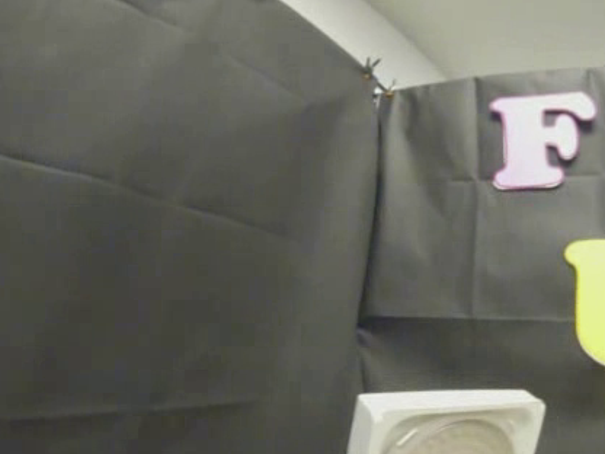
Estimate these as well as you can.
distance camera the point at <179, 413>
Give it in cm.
73.6 centimetres.

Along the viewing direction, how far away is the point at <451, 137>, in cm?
129.2 centimetres.

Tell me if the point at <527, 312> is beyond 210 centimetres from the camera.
Nope.

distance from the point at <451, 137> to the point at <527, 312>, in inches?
24.8 inches.

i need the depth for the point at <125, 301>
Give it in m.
0.710 metres.

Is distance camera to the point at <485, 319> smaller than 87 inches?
Yep.

